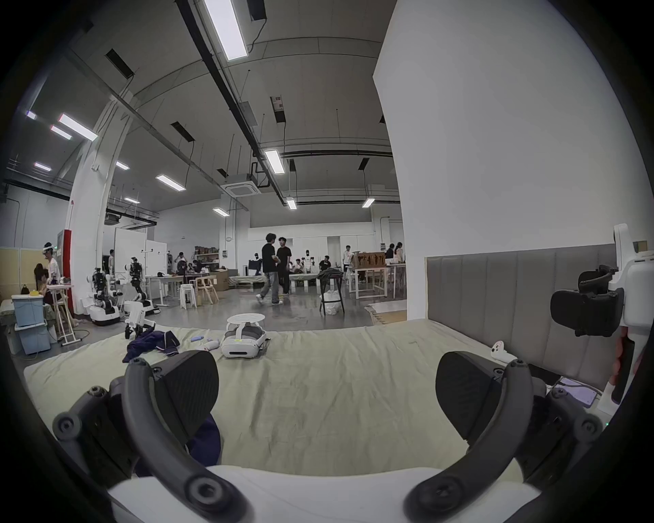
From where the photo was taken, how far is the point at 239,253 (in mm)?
7223

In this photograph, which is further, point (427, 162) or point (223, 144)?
point (223, 144)

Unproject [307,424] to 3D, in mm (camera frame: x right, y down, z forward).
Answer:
(-46, 372, 343)

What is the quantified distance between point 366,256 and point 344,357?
12.712 feet

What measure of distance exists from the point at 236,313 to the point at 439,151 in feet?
12.50

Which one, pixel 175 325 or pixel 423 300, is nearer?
pixel 423 300

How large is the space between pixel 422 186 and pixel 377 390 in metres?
1.23

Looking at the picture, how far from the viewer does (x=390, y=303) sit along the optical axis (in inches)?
141.25

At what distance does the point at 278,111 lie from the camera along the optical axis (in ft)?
14.25

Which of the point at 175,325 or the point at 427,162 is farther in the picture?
the point at 175,325

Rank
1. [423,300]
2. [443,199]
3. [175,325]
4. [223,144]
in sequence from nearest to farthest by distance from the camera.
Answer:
[443,199] → [423,300] → [175,325] → [223,144]

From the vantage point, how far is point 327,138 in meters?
5.42

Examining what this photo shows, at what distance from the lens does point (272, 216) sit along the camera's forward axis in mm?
7591

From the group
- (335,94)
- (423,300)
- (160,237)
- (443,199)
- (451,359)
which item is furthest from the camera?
(160,237)

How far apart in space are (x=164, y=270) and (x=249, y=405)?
5.78 metres

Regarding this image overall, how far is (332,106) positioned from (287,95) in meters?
1.26

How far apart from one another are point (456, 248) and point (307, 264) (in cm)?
648.5

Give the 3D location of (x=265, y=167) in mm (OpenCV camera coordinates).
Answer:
(-1713, -2630, 4800)

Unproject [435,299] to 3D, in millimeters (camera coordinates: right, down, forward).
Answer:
(620, 215, 993)

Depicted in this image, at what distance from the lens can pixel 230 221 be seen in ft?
24.40

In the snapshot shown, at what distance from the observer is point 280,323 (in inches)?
113.13

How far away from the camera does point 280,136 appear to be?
206.90 inches

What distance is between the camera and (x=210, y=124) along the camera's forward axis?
13.197ft
